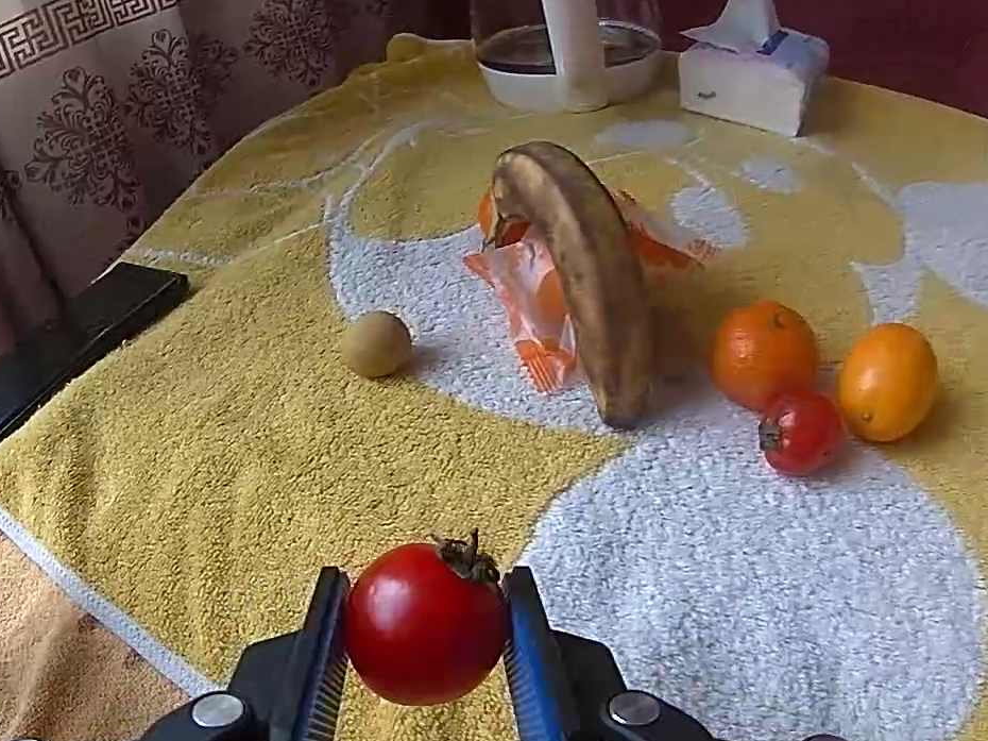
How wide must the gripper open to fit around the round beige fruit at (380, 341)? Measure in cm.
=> I'd say 2.9 centimetres.
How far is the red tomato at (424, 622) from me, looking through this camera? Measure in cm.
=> 10.3 centimetres from the camera.
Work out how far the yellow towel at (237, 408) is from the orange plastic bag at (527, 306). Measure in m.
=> About 0.127 metres apart.
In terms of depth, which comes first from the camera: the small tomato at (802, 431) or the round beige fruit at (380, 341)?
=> I'd say the small tomato.
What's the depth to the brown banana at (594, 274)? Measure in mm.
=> It's about 200 millimetres away.
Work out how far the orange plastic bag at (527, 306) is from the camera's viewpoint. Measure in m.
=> Its depth is about 0.248 metres.
